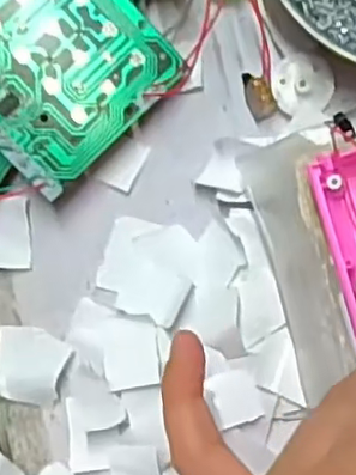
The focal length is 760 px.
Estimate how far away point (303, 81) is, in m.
0.281
